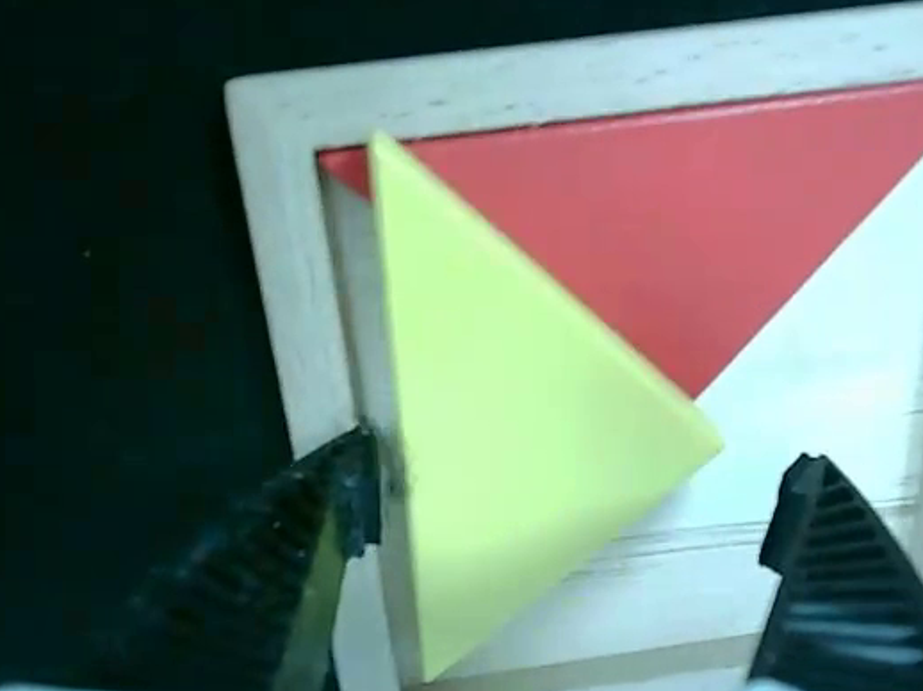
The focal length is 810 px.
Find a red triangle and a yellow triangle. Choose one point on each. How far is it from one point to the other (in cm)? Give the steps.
Red triangle: at (695, 191), depth ≈ 12.9 cm
Yellow triangle: at (515, 442), depth ≈ 13.1 cm
Difference in the image plane ≈ 4.9 cm
Depth difference = 13.1 - 12.9 = 0.2 cm
Distance = √(difference in the image plane² + depth difference²) = √(4.9² + 0.2²) = 4.9 cm
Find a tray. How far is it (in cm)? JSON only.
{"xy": [275, 280], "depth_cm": 12.6}
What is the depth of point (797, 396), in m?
0.147
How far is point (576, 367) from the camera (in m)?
0.129
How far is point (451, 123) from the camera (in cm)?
11.9
